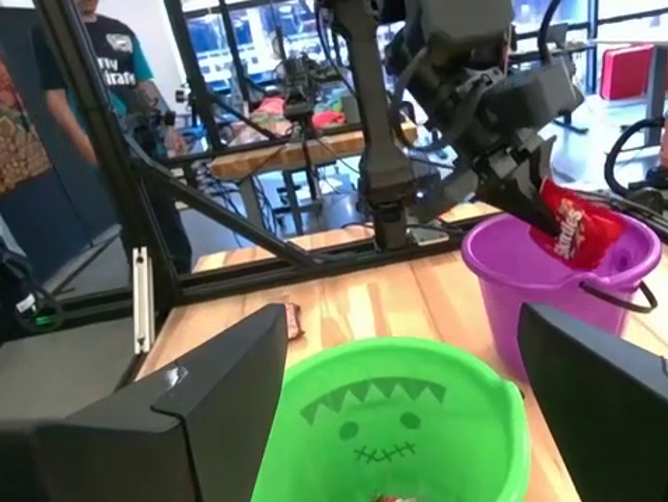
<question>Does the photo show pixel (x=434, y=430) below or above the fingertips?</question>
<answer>In the photo, pixel (x=434, y=430) is below the fingertips.</answer>
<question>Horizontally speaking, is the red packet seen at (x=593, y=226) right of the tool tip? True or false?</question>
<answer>true</answer>
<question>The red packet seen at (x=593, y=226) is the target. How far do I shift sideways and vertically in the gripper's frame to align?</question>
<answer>To center the red packet seen at (x=593, y=226) on the tool axis, the gripper moves 0.169 m to the right and 0.058 m down.</answer>
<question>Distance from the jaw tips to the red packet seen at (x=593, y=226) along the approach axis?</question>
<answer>The remaining forward travel before the fingers are even with the red packet seen at (x=593, y=226) is 0.261 m.</answer>
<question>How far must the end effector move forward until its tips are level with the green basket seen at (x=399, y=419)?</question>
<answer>The remaining forward travel before the fingers are even with the green basket seen at (x=399, y=419) is 0.171 m.</answer>
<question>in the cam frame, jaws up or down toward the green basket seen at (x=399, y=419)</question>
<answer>Aiming the end effector at the green basket seen at (x=399, y=419) requires, in the camera image, a move down.</answer>
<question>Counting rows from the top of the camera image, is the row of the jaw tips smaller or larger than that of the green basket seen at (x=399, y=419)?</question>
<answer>The row number is smaller for the jaw tips.</answer>
